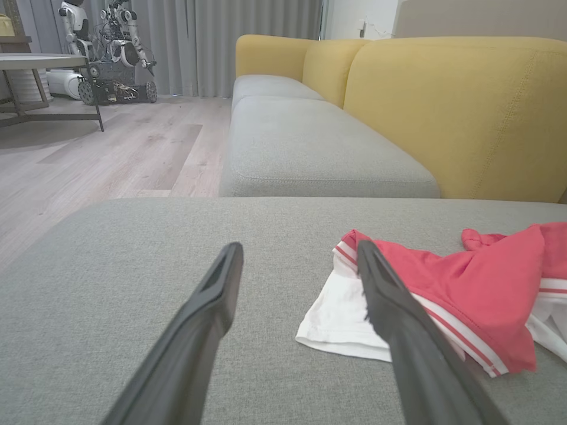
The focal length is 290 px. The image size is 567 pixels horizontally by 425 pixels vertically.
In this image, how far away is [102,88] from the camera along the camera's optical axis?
9.174 ft

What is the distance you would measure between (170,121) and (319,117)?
5.544ft

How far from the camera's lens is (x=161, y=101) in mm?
3185

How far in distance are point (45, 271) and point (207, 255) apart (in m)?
0.175

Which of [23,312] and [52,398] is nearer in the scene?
[52,398]

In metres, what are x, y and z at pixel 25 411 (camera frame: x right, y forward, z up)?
(-0.179, 0.191, -0.138)

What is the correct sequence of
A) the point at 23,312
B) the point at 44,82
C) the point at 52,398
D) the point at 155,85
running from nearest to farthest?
the point at 52,398, the point at 23,312, the point at 44,82, the point at 155,85

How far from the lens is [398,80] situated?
1042 millimetres

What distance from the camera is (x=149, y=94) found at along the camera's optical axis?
304.0cm

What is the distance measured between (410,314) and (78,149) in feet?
6.879

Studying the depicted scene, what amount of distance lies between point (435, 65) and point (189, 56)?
10.649 feet

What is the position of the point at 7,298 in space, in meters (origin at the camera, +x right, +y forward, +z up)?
(-0.274, 0.282, -0.086)

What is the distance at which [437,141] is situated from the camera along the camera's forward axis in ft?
2.674

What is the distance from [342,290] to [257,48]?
2.880 m

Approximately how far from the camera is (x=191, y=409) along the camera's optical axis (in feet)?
0.197

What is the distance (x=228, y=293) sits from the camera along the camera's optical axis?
0.281 feet

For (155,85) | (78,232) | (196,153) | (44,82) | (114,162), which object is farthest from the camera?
(155,85)

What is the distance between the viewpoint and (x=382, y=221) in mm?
425

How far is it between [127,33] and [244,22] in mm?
1226

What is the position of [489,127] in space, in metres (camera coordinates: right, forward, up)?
(0.483, 0.648, 0.199)

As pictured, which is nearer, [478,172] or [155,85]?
[478,172]

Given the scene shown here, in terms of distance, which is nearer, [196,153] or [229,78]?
[196,153]

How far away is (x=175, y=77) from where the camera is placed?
346.1cm
